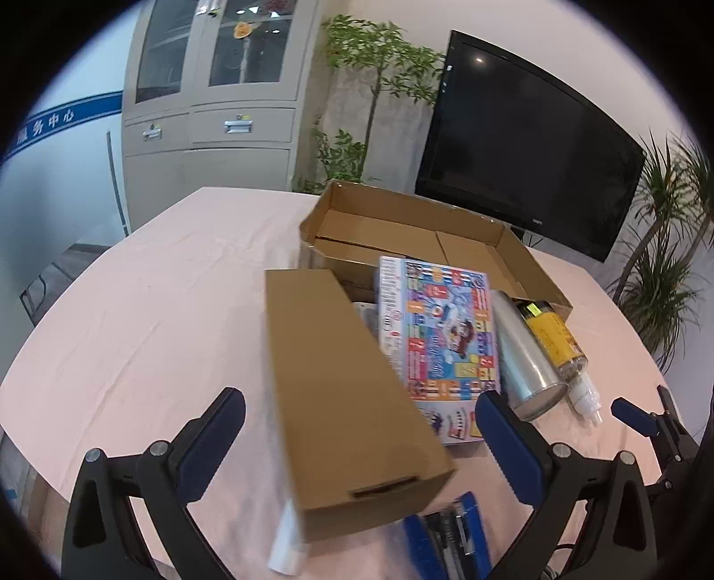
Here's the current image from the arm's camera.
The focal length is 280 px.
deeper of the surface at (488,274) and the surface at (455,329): The surface at (488,274)
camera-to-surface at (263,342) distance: 29.8 cm
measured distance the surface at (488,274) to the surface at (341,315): 40.3 cm
